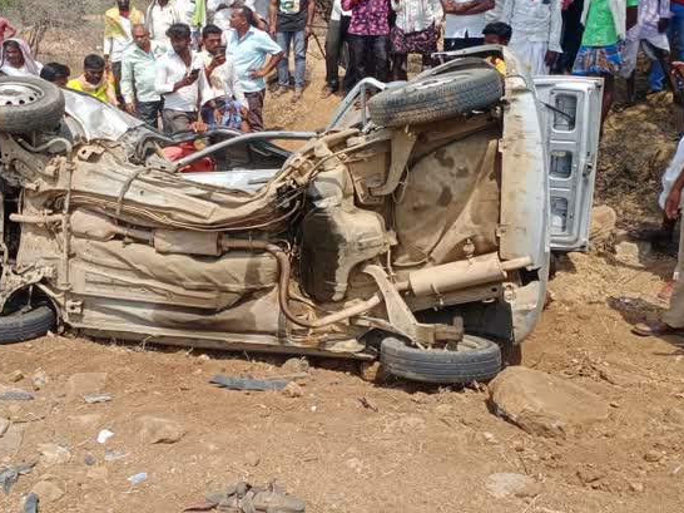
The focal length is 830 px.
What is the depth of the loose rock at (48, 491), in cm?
345.9
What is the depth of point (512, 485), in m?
3.293
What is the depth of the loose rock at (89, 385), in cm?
446.1
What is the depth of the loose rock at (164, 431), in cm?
385.5
